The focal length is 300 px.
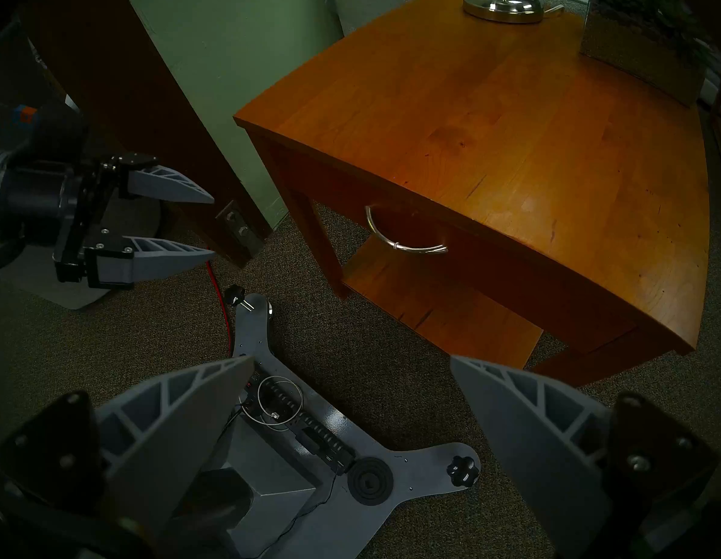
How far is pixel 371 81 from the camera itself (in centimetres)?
36.6

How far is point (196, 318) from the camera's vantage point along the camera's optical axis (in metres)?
0.94

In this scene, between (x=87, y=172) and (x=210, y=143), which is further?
(x=210, y=143)

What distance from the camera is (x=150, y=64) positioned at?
0.49m

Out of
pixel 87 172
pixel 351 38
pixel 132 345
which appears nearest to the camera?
pixel 87 172

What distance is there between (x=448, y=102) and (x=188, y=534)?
700mm

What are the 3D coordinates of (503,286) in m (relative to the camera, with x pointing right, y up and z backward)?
(0.147, -0.007, -0.298)

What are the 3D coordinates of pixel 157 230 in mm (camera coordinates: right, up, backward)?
(-853, 208, -1145)

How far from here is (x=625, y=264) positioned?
8.10 inches

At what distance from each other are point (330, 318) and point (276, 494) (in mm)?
477

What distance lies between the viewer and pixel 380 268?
0.81m

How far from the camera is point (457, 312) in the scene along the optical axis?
0.72 meters

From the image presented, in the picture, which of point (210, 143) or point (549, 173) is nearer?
point (549, 173)

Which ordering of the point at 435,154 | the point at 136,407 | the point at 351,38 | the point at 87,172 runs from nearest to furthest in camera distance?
the point at 136,407, the point at 87,172, the point at 435,154, the point at 351,38

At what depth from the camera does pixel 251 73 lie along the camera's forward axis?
0.71 m

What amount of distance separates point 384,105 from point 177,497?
38.8cm

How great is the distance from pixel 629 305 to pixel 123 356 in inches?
50.97

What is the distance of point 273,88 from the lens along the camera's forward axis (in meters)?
0.40

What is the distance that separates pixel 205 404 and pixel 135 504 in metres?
0.03

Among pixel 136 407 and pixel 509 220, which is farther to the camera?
pixel 509 220

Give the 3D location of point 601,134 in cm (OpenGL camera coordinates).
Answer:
(25.8, 15.6, -27.1)

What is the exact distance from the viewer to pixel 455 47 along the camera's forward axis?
385 millimetres

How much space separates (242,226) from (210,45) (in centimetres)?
50.9
